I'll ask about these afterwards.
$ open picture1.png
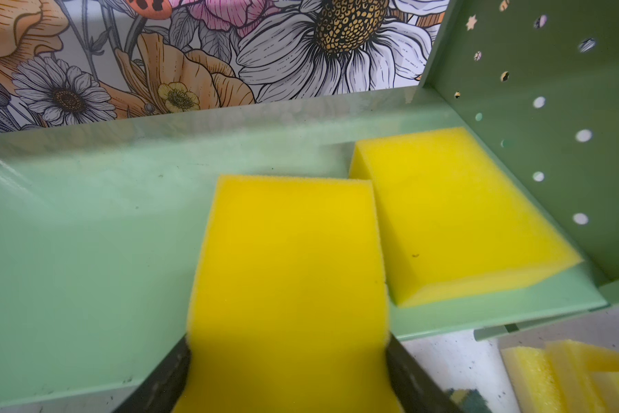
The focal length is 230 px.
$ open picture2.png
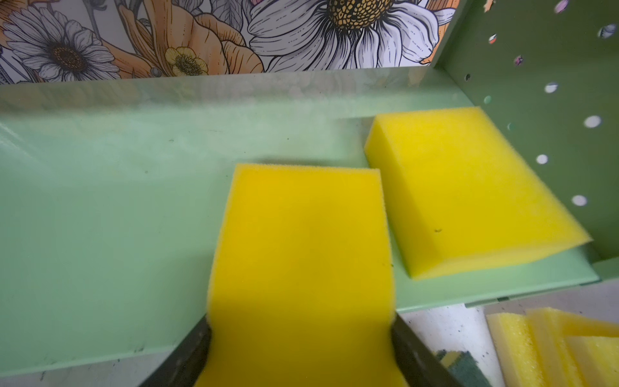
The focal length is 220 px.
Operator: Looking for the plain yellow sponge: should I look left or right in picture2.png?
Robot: right
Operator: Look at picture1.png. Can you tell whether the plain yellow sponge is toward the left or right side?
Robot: right
